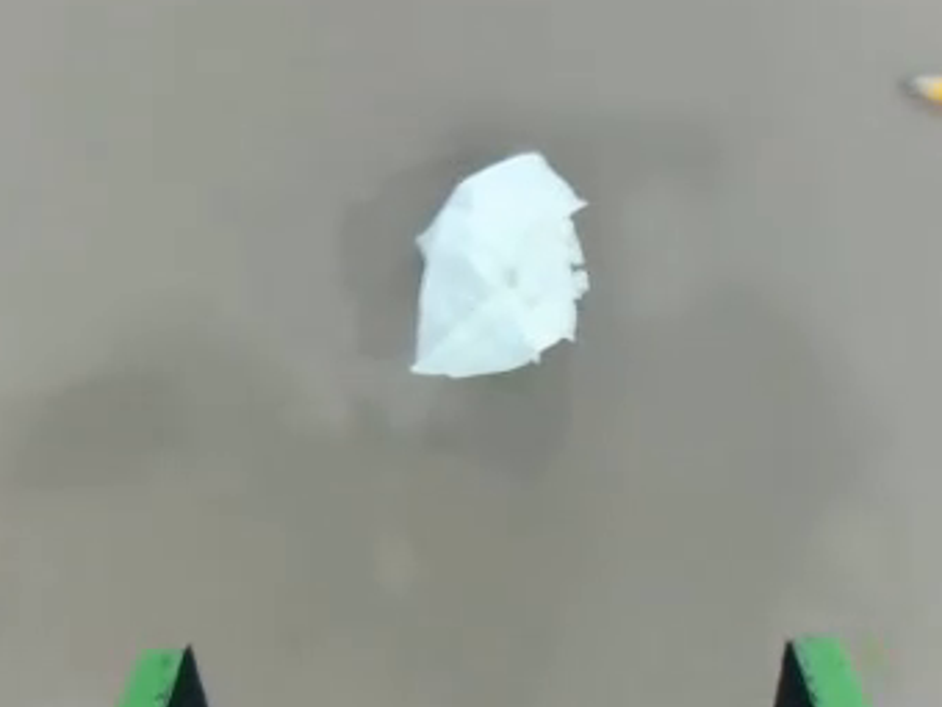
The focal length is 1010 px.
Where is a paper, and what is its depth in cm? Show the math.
Location: (502, 278)
Endpoints: (499, 370), (508, 159)
Apparent size = √((508 − 499)² + (370 − 159)²) = 211 px
True size ≈ 5.8 cm
Depth = focal length × true size / apparent size = 1010 × 5.8 / 211 = 27.8 cm
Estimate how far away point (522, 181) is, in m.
0.270
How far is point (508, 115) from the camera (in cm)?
28.7
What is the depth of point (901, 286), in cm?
29.0
